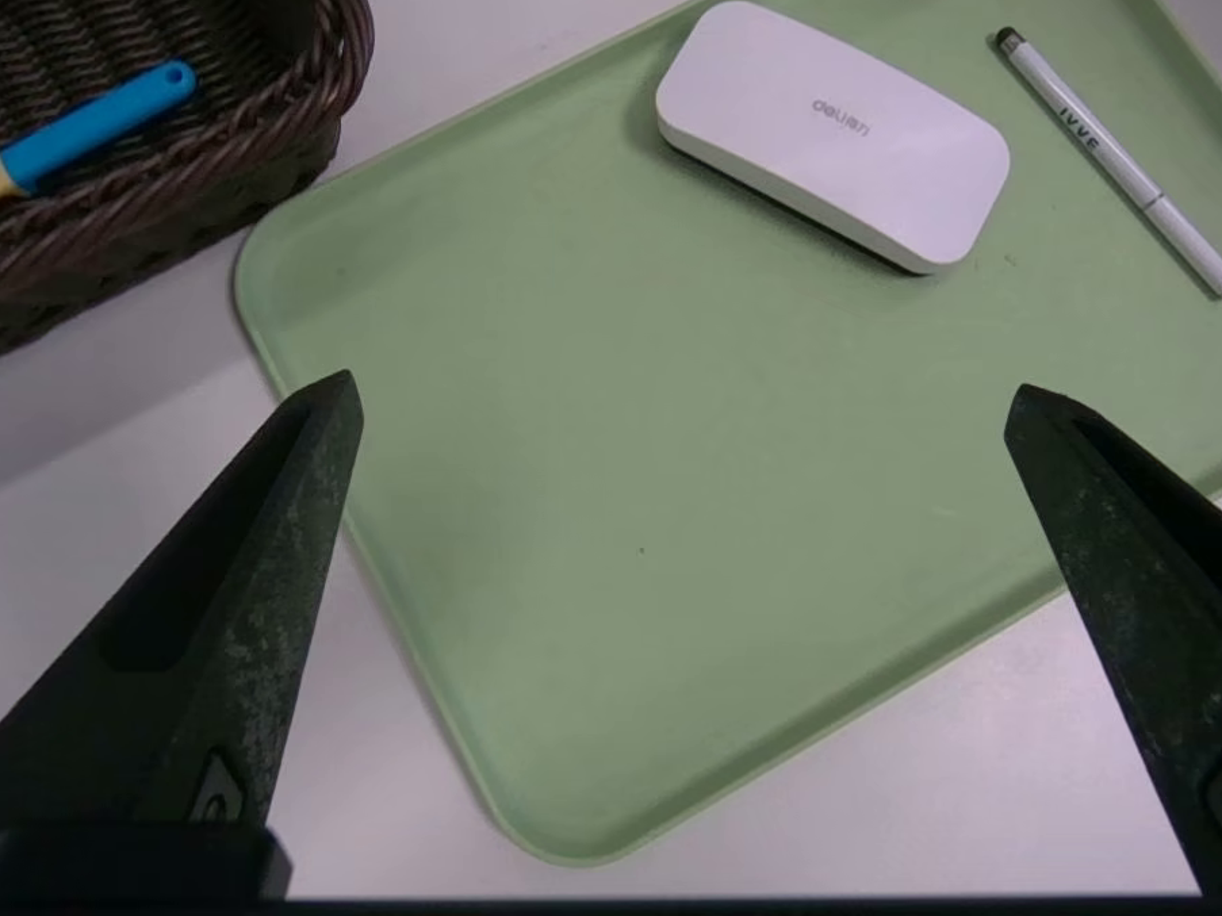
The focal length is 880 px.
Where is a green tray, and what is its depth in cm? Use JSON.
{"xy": [696, 532], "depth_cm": 32.1}
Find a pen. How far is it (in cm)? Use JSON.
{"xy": [1044, 81], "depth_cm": 34.7}
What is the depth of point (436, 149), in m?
0.347
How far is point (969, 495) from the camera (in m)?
0.324
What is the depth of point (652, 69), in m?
0.355
